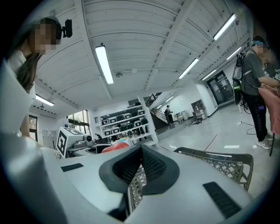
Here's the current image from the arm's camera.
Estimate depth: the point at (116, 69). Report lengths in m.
1.96
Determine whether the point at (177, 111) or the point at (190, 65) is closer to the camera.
point at (190, 65)
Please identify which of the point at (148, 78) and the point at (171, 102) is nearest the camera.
point at (148, 78)
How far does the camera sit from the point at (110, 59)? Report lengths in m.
1.53
